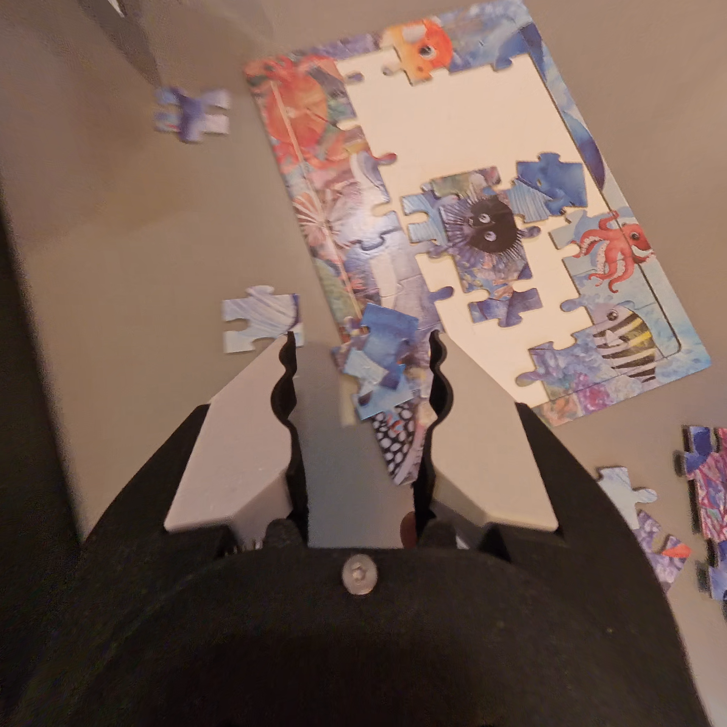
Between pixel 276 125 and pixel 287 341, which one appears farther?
pixel 276 125

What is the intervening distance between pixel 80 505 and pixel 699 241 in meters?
0.421

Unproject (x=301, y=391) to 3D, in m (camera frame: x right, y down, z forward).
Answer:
(-0.038, 0.017, 0.186)

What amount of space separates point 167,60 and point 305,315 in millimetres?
212

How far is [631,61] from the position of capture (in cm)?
22.8

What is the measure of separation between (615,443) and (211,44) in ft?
1.263

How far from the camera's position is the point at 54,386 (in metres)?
0.181

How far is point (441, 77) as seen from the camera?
0.221 meters

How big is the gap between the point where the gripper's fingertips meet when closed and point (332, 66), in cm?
21.2

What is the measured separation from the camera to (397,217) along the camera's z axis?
0.669 ft

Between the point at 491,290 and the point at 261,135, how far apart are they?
7.46 inches

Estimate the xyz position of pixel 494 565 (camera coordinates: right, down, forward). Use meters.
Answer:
(0.022, 0.034, 0.051)

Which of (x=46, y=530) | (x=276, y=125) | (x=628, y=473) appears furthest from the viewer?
(x=276, y=125)

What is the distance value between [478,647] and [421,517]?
0.143m

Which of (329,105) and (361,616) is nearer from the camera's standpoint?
(361,616)

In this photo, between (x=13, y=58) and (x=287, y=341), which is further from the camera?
(x=13, y=58)

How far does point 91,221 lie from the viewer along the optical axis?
198 mm

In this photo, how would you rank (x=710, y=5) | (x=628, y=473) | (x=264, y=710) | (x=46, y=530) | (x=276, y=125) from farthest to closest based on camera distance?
(x=710, y=5) → (x=276, y=125) → (x=628, y=473) → (x=46, y=530) → (x=264, y=710)

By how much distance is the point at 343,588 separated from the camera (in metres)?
0.048

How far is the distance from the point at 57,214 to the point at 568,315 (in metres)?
0.337

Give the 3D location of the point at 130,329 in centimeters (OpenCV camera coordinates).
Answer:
(-14.3, -2.1, 18.8)

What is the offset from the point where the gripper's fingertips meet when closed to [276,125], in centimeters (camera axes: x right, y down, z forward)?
(-6.1, -15.0, 5.9)

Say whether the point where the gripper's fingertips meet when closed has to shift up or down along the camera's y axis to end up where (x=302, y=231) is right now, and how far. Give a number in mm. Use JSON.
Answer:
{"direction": "up", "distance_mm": 72}

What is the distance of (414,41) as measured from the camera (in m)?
0.226

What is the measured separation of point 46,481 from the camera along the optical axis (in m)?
0.157

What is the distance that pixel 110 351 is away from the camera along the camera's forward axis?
185mm

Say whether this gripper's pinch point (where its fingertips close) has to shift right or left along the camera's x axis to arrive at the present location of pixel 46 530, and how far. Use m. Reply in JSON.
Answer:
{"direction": "left", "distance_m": 0.160}
